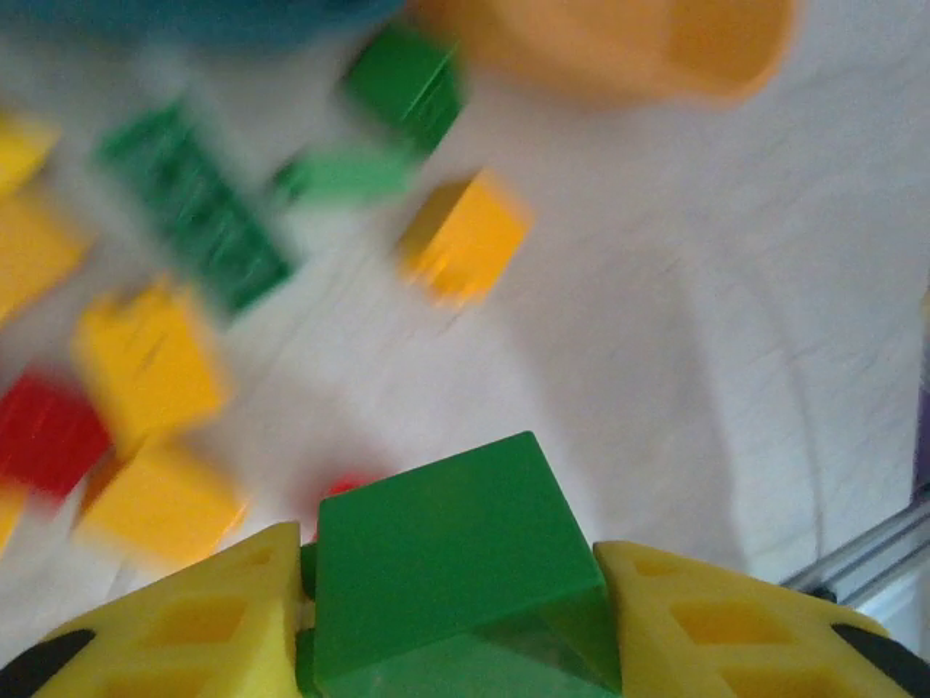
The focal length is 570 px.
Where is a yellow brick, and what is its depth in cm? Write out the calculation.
Location: (462, 239)
Edges: (428, 286), (502, 187)
Apparent size = sqrt((502 - 428)^2 + (286 - 187)^2) = 124 px
Real size ≈ 4.7 cm
Depth = focal length * real size / apparent size = 570 * 4.7 / 124 = 21.6 cm
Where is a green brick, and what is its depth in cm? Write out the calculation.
Location: (459, 546)
Edges: (318, 567), (595, 561)
Apparent size = sqrt((595 - 318)^2 + (567 - 561)^2) = 277 px
Real size ≈ 3.7 cm
Depth = focal length * real size / apparent size = 570 * 3.7 / 277 = 7.6 cm
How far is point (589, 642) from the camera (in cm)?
7.0
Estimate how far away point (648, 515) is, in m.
0.336
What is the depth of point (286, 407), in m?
0.222
